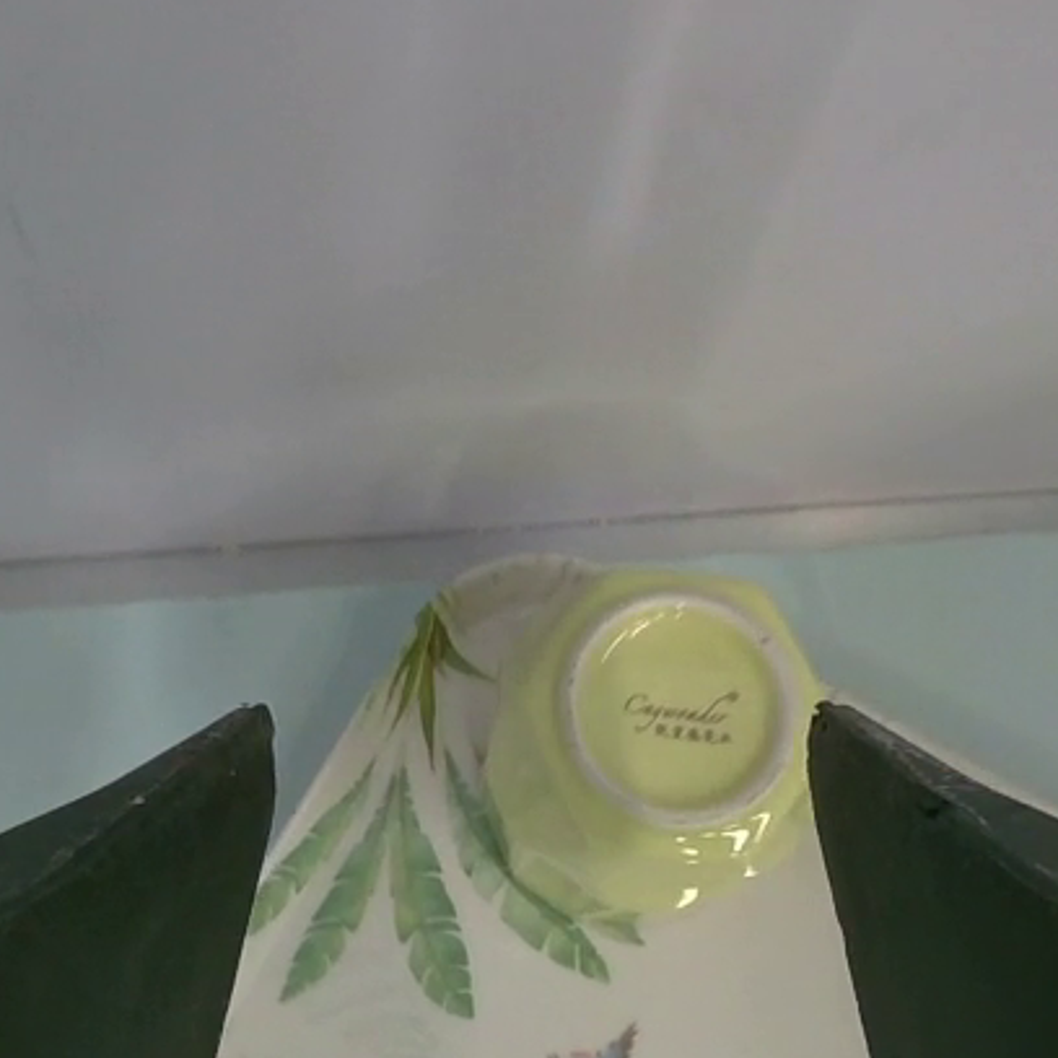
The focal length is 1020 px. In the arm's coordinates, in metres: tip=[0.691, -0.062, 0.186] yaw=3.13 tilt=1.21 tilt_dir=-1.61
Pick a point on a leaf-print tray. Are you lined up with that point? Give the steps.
Leaf-print tray: at (455, 1048)
Going straight down, the gripper lands at: (531, 784)
Offset right in the picture ≈ -0.017 m
Offset up in the picture ≈ -0.056 m
Picture right, in the arm's axes = (cos(yaw), sin(yaw)) = (cos(3.13), sin(3.13)) = (-1.000, 0.012)
Picture up, in the arm's axes = (-sin(yaw), cos(yaw)) = (-0.012, -1.000)
Move = offset right × picture right + offset up × picture up = -0.017 × (-1.000, 0.012) + (-0.056) × (-0.012, -1.000) = (0.018, 0.056) m
Goal = tip + move = (0.691, -0.062) + (0.018, 0.056) = (0.709, -0.006) m
Length of the move = √(0.018² + 0.056²) = 0.059 m
Lined up (within 0.02 m)? 0.059 ≥ 0.02, so no
